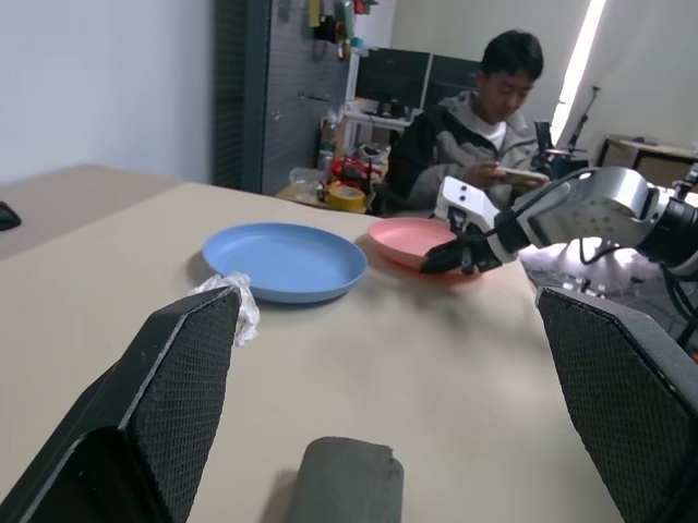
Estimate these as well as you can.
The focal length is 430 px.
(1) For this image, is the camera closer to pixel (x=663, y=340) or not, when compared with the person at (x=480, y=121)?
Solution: Yes.
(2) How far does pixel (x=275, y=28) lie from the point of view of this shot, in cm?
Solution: Approximately 107.2 cm.
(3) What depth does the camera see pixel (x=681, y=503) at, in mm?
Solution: Approximately 61 mm.
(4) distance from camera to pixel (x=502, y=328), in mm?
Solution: Approximately 471 mm.
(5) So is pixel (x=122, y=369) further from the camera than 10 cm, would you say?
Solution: No.
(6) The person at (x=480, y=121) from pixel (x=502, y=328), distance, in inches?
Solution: Approximately 37.3 in.
